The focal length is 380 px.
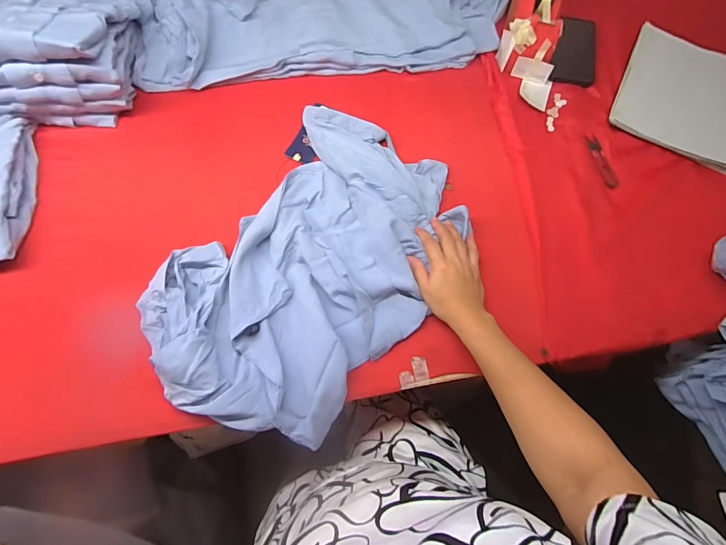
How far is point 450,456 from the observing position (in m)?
0.521

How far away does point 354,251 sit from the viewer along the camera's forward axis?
0.545 m

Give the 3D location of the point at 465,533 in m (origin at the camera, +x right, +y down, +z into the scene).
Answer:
(0.072, 0.183, 0.268)

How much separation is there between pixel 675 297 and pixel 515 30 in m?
0.491

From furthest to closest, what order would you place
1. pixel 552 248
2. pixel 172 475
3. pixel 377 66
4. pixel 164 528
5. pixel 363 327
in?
pixel 172 475 → pixel 164 528 → pixel 377 66 → pixel 552 248 → pixel 363 327

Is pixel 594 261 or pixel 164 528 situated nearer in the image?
pixel 594 261

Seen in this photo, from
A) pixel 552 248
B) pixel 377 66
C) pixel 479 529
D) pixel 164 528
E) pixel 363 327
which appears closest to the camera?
pixel 479 529

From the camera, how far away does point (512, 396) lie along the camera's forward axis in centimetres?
42.4

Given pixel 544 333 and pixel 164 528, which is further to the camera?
pixel 164 528

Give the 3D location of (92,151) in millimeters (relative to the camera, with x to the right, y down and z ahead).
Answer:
(-419, -188, 589)

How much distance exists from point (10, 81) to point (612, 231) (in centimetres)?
89.0

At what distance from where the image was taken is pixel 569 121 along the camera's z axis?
656 mm

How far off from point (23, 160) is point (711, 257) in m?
1.020

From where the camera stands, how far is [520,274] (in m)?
0.564

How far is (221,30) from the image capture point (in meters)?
0.684

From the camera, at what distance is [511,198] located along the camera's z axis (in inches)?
23.29

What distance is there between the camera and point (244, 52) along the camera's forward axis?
2.306 ft

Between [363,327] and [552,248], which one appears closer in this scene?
[363,327]

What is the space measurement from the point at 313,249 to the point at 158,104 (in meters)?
0.397

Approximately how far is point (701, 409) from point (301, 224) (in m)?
0.656

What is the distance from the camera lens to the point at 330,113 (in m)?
0.630

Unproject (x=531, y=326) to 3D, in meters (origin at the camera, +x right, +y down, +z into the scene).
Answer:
(0.234, 0.075, 0.529)

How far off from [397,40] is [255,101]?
11.15 inches
